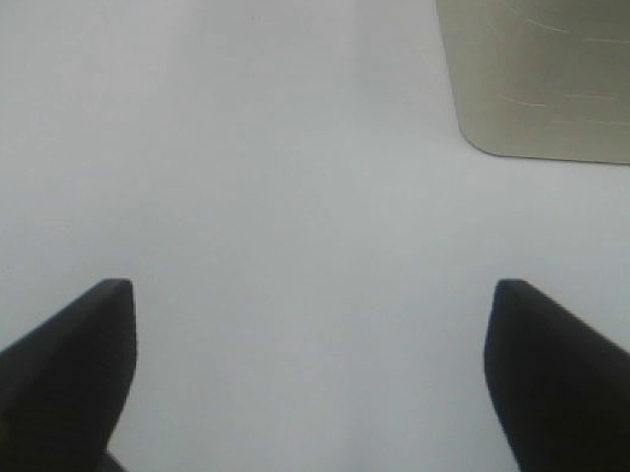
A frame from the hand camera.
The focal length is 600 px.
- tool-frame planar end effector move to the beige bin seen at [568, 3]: Right by 14.4 centimeters and up by 3.8 centimeters.
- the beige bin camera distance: 33.1 centimeters.
